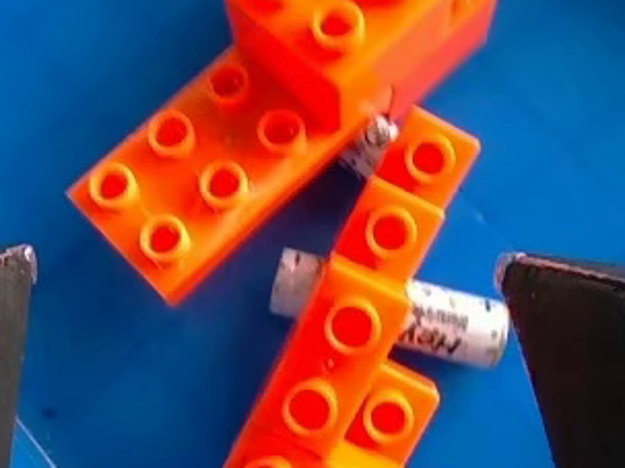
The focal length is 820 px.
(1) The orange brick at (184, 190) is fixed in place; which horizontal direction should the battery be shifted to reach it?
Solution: left
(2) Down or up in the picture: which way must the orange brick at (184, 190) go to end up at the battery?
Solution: down
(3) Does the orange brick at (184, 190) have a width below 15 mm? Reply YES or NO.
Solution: NO
